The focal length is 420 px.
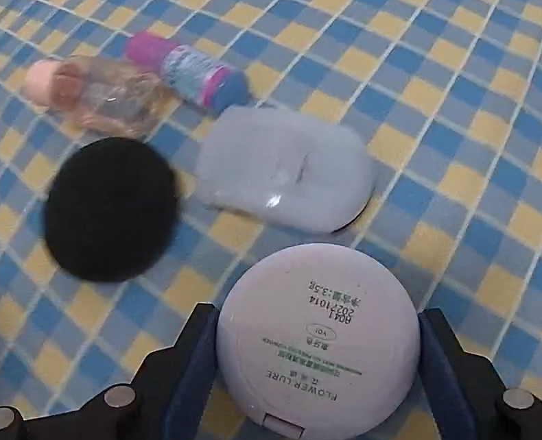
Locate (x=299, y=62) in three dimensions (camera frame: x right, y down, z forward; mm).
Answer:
(11, -68, 174)

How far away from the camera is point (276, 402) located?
10.2cm

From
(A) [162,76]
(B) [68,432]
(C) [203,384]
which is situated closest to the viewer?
(B) [68,432]

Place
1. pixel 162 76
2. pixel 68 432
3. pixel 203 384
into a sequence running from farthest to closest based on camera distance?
pixel 162 76, pixel 203 384, pixel 68 432

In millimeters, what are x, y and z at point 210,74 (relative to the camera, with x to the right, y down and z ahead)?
(-25, -59, 163)

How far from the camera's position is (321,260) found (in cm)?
11.4

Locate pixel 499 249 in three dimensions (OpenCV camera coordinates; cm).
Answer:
(8.2, 1.1, 13.7)

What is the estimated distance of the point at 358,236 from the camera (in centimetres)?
14.5

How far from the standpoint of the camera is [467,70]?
0.16 meters

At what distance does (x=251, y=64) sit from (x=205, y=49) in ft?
0.08

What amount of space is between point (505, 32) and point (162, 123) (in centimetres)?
16.8

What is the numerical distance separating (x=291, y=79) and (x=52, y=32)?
14.7cm

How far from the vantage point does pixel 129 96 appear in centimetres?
16.9

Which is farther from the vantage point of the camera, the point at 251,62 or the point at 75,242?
the point at 251,62

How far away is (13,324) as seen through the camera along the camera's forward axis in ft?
0.49

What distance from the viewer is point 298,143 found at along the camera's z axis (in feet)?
0.53

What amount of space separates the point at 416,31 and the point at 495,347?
14.1 cm

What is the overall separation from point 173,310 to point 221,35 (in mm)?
126

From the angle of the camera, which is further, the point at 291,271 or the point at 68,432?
the point at 291,271

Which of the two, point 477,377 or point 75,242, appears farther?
point 75,242

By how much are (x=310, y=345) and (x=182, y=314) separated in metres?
0.06

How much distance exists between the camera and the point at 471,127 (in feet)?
0.51

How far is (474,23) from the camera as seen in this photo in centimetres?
17.3
